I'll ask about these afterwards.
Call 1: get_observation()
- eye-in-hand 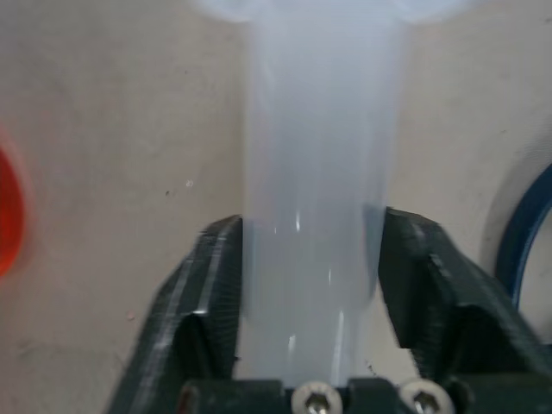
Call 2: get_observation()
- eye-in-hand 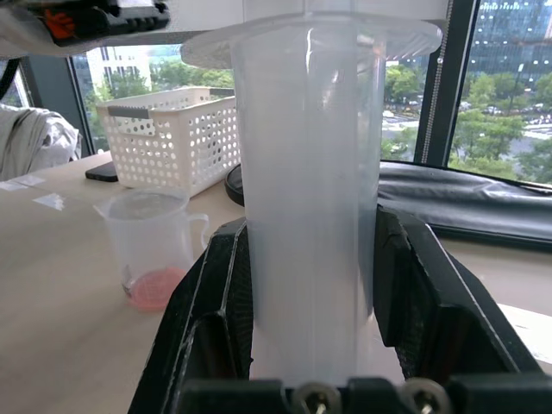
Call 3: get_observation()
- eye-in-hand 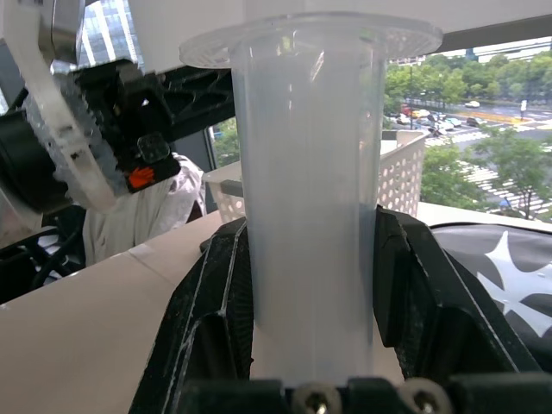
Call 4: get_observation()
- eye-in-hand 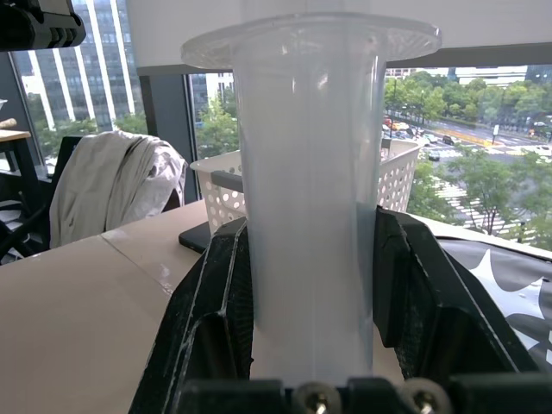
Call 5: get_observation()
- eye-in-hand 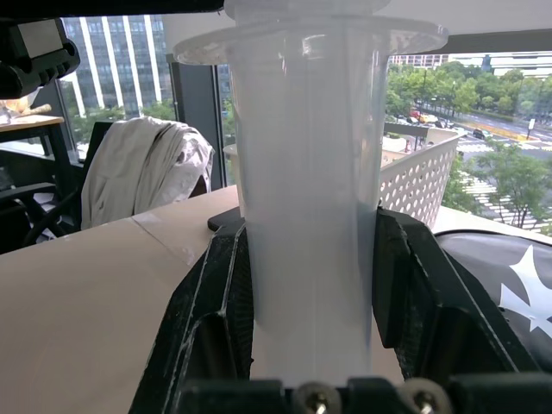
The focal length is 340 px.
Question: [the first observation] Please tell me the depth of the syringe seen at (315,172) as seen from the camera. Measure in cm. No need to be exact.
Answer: 8

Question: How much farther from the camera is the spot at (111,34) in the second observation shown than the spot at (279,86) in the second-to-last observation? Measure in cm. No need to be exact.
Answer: 5

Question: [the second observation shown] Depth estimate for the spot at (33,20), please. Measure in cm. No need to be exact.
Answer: 12

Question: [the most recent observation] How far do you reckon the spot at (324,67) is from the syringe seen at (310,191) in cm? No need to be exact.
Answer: 3

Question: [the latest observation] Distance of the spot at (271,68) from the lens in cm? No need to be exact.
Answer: 7

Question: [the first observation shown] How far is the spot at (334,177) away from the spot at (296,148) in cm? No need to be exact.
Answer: 1

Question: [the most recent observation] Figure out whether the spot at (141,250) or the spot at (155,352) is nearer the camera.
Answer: spot at (155,352)

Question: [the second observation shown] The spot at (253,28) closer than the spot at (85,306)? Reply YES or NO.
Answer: YES

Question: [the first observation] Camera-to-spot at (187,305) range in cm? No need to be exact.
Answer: 6

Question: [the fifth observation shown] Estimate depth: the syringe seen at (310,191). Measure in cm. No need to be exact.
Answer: 8

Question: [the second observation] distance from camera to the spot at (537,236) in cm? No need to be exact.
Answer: 36

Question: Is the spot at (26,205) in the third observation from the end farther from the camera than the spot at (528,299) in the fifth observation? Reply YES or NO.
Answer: NO

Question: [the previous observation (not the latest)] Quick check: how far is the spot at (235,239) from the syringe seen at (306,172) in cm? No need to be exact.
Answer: 2

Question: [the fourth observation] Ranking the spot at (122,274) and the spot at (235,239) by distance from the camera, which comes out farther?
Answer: spot at (122,274)

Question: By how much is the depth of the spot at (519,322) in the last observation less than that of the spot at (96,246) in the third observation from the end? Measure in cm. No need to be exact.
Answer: 66

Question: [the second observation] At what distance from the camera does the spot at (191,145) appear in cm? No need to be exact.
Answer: 46

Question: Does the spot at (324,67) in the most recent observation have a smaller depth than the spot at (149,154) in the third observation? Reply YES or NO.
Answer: YES

